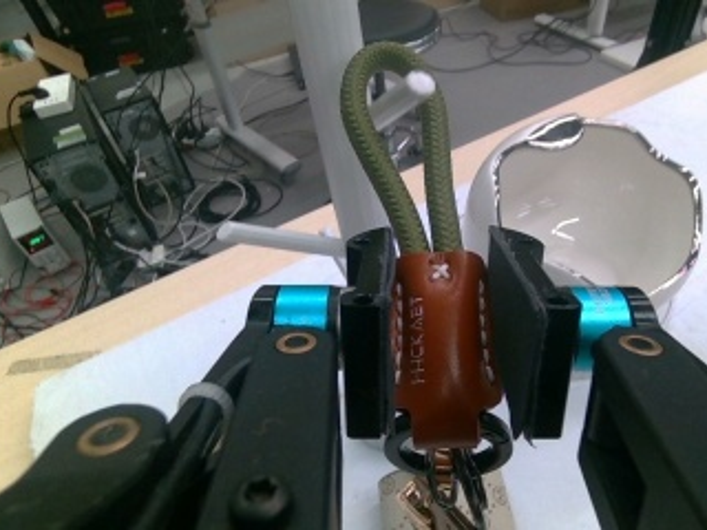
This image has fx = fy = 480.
Which one is more distant from the lens: the point at [646, 237] or the point at [310, 345]?
A) the point at [646, 237] B) the point at [310, 345]
A
Report the depth value at the point at [138, 93].
A) 2822 mm B) 1434 mm
B
Find the depth of the point at [520, 478].
A) 434 mm B) 246 mm C) 139 mm D) 79 mm
B
Work out how far the point at [597, 467] is from the camera's viewpoint.
A) 72 mm B) 18 mm C) 36 mm D) 9 mm
A
Is the point at [374, 250] nearer the camera than the point at [465, 69] is?
A) Yes B) No
A
how far apart the point at [310, 345] and the point at [597, 467]
A) 70 mm B) 35 mm C) 49 mm D) 25 mm
C
